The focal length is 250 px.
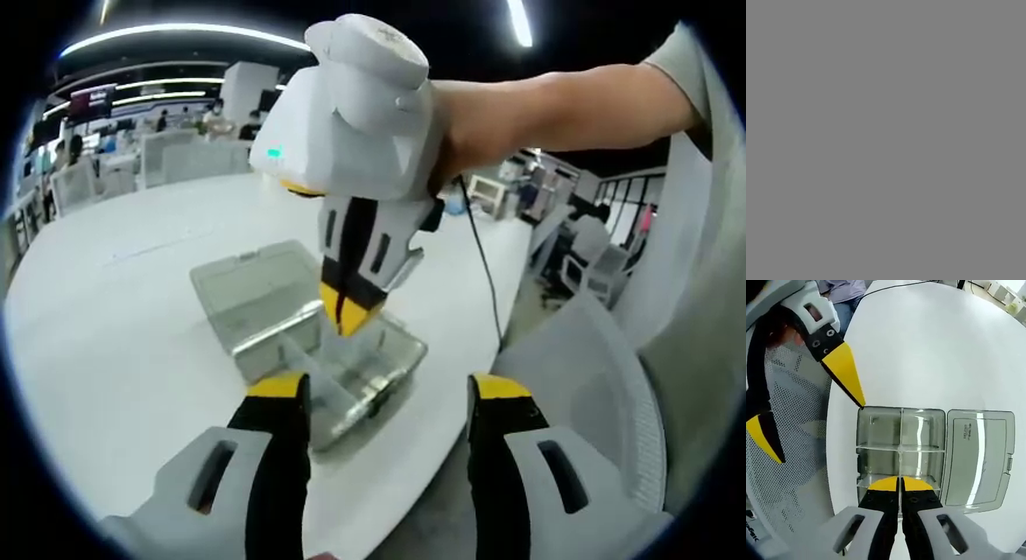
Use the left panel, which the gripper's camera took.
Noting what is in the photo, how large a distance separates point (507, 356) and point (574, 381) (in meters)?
0.13

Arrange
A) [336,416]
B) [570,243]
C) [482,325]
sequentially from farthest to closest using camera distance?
[570,243], [482,325], [336,416]

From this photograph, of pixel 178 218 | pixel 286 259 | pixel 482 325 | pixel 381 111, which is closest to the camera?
pixel 381 111

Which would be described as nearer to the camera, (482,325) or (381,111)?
(381,111)

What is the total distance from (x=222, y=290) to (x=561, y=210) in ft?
4.55

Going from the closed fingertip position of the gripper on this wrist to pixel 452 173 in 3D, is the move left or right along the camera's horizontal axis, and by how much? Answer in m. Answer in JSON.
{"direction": "right", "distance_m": 0.043}

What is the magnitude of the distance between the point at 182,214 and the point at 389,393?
2.222 ft

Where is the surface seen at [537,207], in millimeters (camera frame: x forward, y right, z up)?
(4222, 3140, 1314)

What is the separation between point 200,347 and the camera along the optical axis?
0.22 metres

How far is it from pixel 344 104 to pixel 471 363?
0.33 metres

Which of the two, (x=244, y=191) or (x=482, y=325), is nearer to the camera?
(x=482, y=325)

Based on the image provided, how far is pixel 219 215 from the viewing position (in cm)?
53.0

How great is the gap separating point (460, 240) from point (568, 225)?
2275 mm

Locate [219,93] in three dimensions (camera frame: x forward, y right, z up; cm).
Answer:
(276.1, -287.4, 311.4)

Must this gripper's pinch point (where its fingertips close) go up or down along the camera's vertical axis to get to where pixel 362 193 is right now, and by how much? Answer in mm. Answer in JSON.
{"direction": "up", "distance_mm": 81}

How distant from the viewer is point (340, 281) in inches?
6.80

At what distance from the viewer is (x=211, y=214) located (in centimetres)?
52.8

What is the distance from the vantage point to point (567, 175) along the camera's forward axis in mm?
3804

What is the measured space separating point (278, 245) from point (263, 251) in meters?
0.03

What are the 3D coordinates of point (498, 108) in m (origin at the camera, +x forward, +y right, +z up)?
(0.106, 0.064, 0.091)

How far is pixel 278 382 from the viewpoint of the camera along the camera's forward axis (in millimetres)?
85

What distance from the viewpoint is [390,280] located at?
0.15 m

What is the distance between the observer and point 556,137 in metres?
0.11

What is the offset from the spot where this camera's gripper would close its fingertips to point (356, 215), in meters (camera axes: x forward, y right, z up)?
(0.033, -0.015, 0.087)

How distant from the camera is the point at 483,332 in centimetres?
37.7

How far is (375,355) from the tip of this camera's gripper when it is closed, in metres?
0.17

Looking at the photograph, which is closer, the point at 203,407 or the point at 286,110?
the point at 286,110
